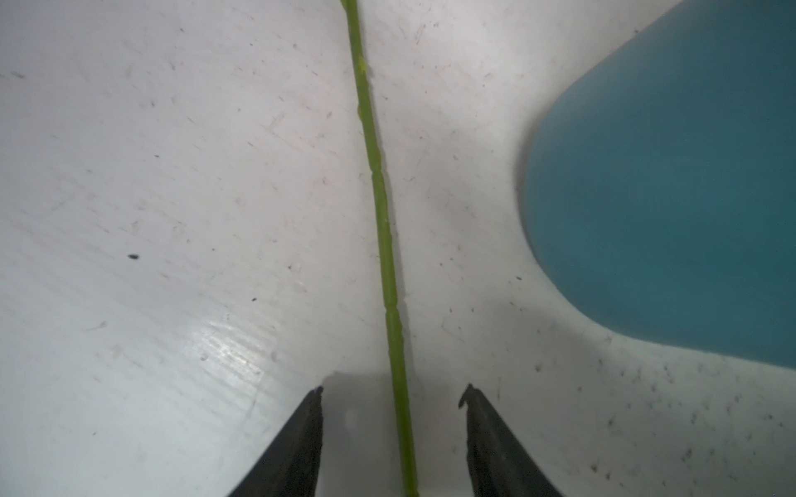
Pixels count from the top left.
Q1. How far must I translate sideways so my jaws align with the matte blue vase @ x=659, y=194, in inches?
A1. right 2in

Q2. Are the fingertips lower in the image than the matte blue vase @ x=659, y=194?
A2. yes

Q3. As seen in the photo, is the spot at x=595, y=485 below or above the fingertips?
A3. below

